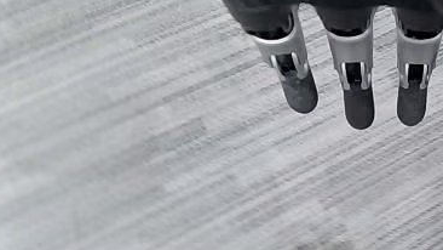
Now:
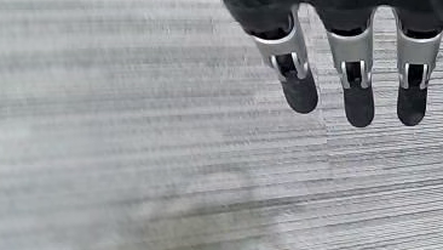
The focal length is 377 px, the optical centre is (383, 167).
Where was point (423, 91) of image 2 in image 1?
on the gripper
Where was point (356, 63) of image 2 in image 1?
on the gripper
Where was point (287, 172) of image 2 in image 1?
[206, 55]
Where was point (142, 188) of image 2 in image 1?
[81, 108]
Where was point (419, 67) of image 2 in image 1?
on the gripper
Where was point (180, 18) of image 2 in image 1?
out of view
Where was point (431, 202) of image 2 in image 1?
hidden
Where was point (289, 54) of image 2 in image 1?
on the gripper
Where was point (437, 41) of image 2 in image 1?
on the gripper
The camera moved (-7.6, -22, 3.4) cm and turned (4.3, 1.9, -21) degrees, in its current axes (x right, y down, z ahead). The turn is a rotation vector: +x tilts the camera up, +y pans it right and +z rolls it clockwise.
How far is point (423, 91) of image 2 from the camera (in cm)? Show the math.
Match in image 1: it moves with the camera, so can't triangulate
Estimated depth ≈ 17.1 cm
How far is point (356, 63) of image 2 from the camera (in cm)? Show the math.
Match in image 1: it moves with the camera, so can't triangulate
Estimated depth ≈ 14.8 cm
